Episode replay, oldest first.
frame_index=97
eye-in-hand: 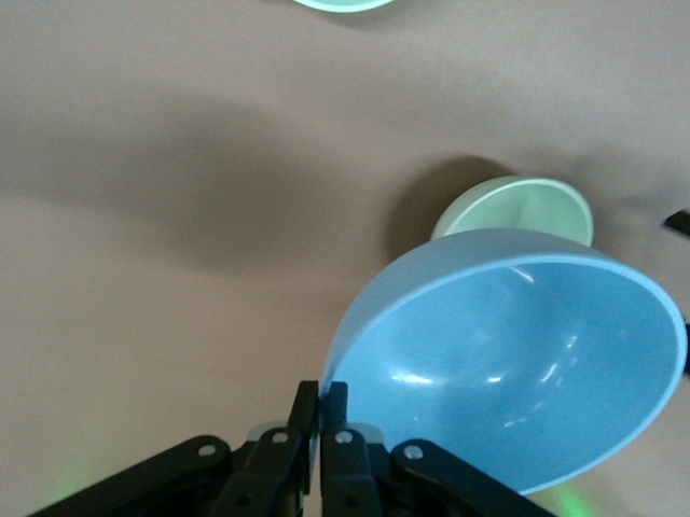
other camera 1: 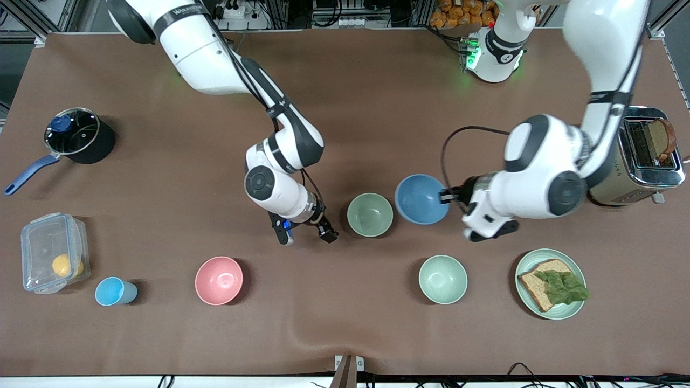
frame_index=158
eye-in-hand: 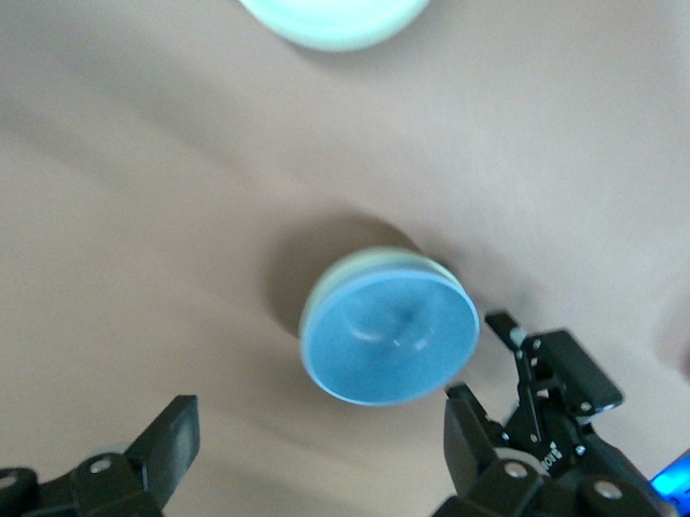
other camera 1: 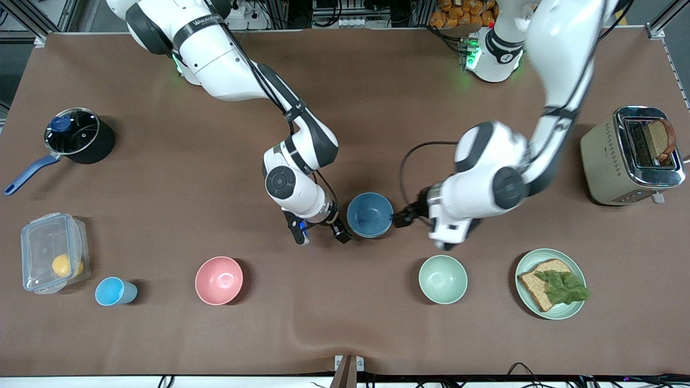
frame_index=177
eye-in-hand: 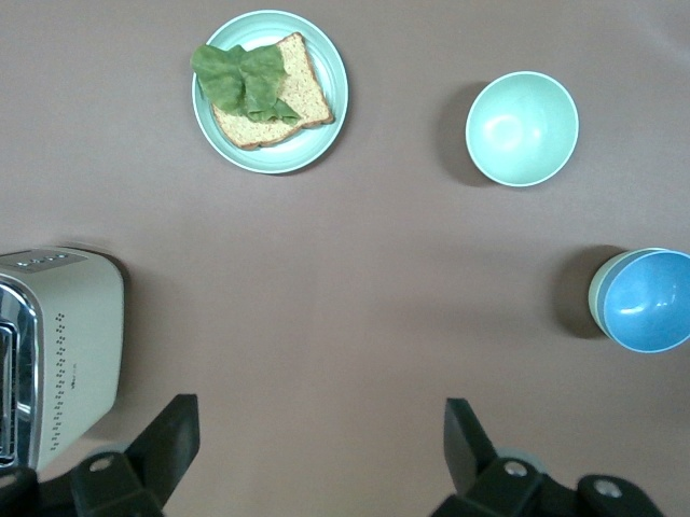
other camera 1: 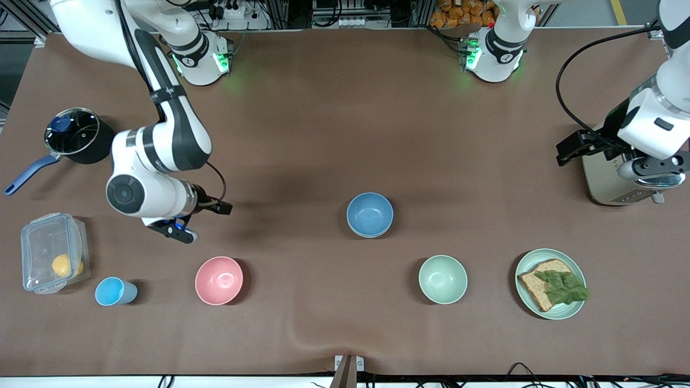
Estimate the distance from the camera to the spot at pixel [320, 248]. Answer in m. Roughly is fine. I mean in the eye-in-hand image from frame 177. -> 0.58 m
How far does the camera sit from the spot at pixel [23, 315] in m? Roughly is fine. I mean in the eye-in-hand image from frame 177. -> 0.42 m
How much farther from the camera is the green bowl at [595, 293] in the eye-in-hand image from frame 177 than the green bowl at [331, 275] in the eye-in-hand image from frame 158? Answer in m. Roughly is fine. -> 0.21 m
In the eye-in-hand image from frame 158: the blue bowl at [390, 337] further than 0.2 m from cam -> yes
